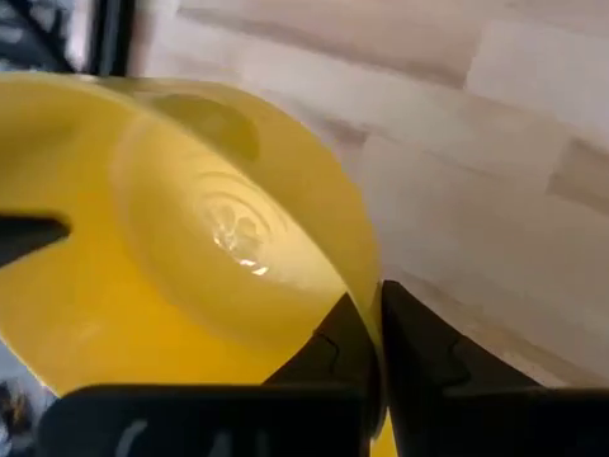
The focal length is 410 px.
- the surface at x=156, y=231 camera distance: 15.1cm
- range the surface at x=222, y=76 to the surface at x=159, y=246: 31.6cm
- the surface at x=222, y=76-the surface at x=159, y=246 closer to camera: the surface at x=159, y=246
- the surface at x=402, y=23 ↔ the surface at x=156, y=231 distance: 22.9cm
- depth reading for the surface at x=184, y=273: 15.5cm
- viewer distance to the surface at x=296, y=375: 6.1cm
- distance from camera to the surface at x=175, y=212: 14.7cm
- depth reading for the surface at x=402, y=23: 28.1cm
